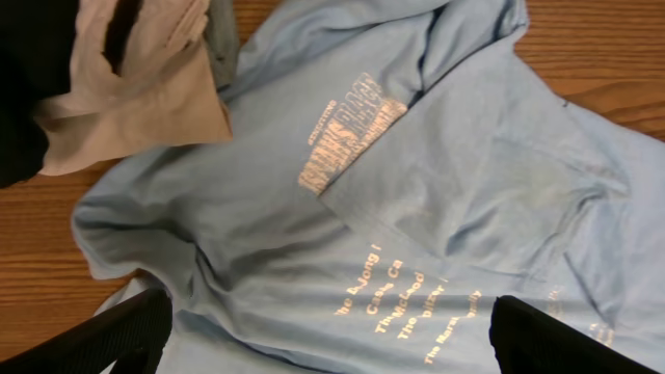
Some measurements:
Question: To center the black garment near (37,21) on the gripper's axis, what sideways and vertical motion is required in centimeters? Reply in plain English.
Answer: The lateral and vertical move bringing the gripper in line with the black garment near (37,21) is 9.9 cm to the left and 7.3 cm up.

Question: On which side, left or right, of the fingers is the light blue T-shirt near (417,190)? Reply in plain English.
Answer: For alignment with the light blue T-shirt near (417,190), the direction of travel is right.

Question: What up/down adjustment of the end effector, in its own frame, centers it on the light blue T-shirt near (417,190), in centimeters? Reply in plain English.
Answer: The TCP, moving up or down in the gripper's own frame to center on the light blue T-shirt near (417,190), needs to go 3.9 cm down.

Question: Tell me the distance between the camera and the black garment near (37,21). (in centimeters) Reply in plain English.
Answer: The scene depth at the black garment near (37,21) is 11.3 cm.

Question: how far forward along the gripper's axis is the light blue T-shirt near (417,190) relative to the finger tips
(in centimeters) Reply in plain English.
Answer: Ignoring sideways offset, the light blue T-shirt near (417,190) is ahead of the fingertips along the tool axis by 15.3 cm.

